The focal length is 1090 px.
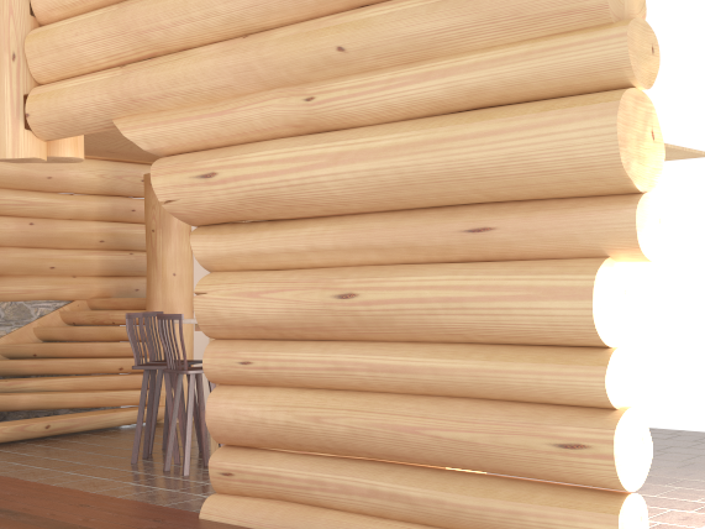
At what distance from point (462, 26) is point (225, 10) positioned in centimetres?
192

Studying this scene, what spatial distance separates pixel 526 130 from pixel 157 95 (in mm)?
3049

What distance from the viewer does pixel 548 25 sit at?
5.72 meters

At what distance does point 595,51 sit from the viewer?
18.1ft

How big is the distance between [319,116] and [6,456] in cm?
516

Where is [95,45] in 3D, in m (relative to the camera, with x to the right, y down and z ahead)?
(-1.92, -1.64, 8.12)

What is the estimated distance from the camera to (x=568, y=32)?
18.7ft

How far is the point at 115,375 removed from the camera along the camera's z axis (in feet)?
40.9

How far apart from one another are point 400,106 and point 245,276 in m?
1.59

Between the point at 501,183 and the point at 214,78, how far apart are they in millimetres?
2369

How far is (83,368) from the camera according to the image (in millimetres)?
12348

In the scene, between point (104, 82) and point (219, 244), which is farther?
point (104, 82)

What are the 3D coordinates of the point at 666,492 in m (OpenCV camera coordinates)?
(2.26, 1.64, 8.04)

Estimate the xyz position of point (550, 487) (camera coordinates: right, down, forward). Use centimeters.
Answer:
(102, 115, 572)

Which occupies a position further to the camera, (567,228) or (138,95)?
(138,95)

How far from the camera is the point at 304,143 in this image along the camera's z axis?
6.73 m

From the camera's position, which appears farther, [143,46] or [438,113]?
[143,46]

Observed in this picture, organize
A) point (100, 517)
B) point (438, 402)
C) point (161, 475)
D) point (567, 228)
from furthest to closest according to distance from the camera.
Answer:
point (161, 475), point (100, 517), point (438, 402), point (567, 228)

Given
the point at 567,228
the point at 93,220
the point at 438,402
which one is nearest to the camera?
the point at 567,228

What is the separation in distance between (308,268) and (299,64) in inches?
50.0

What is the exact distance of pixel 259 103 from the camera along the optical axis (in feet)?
23.1

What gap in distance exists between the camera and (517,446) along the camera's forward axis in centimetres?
569

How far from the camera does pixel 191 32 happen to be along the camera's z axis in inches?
295
